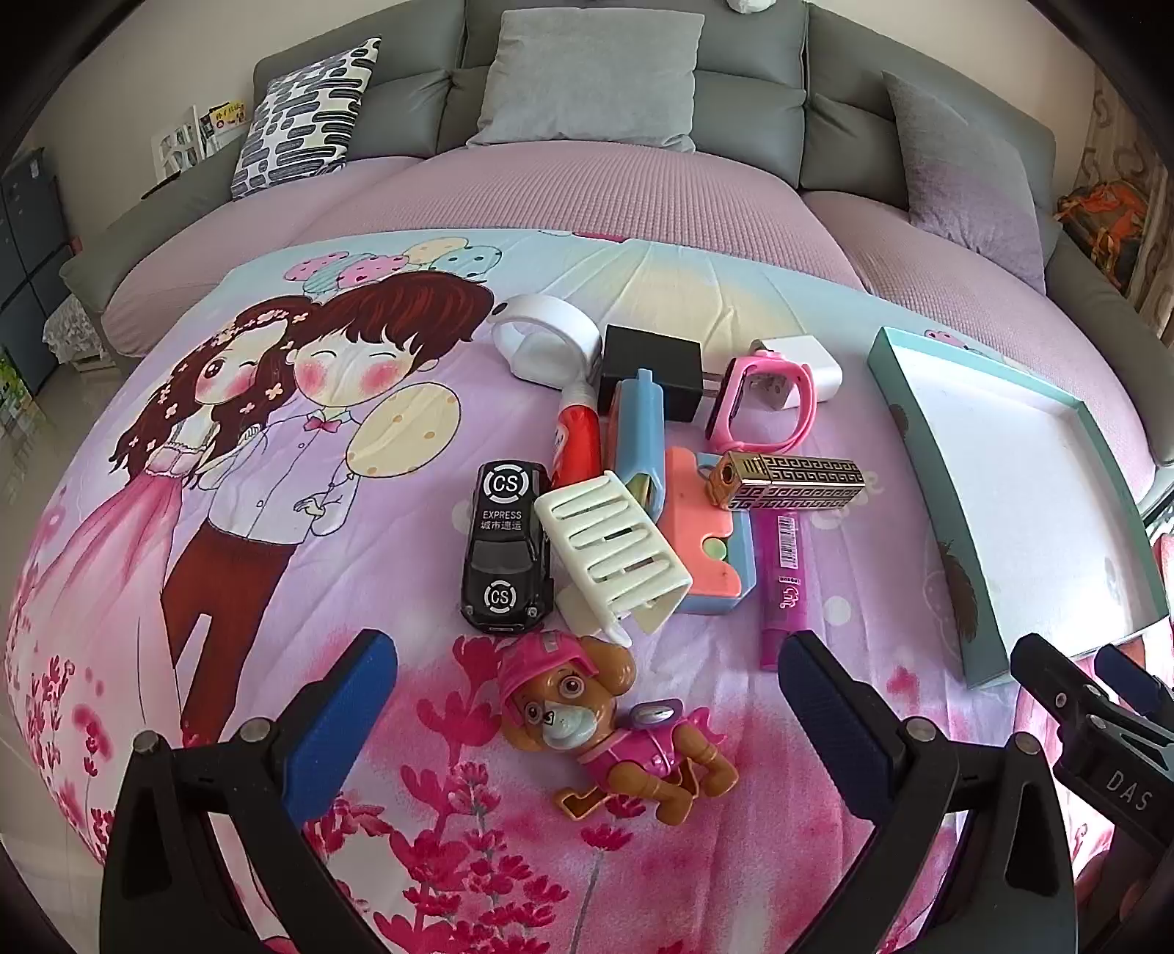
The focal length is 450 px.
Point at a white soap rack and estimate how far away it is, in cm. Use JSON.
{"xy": [612, 550], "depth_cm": 13.5}
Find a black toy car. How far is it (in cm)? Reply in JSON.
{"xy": [507, 546], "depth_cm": 15.9}
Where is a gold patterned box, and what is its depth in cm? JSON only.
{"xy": [793, 481], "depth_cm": 16.9}
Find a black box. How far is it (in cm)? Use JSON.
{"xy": [651, 360], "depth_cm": 21.2}
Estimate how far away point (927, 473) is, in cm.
19.1
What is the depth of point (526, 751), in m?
0.138
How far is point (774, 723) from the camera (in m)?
0.143
